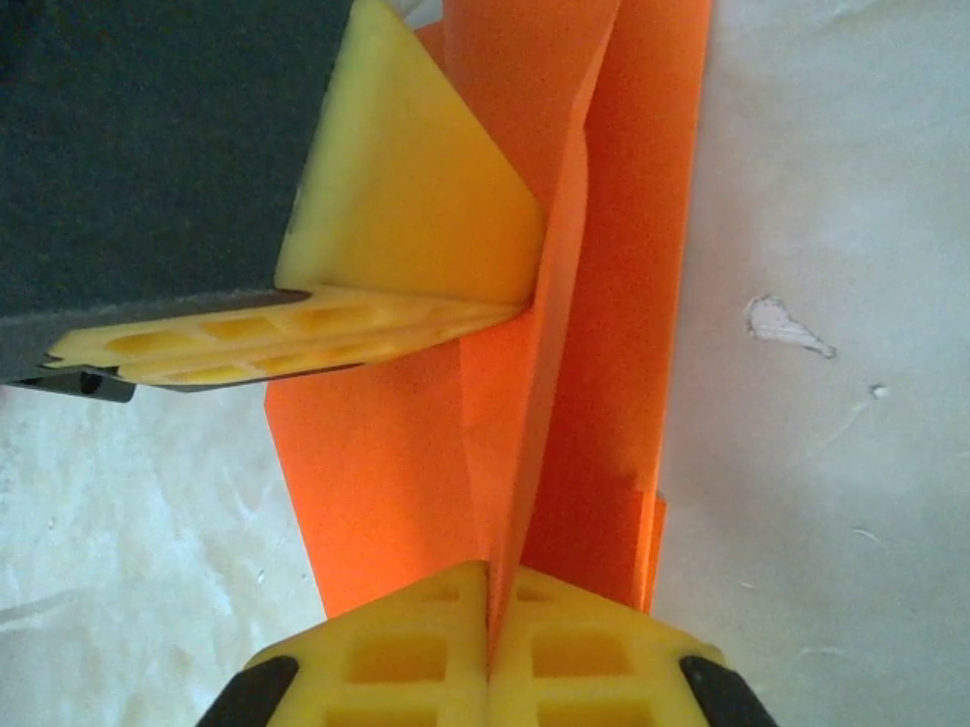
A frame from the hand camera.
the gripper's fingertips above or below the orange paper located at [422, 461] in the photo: below
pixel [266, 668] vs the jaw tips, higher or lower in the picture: lower
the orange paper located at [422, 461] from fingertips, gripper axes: left: 0 inches / up: 0 inches / forward: 1 inch
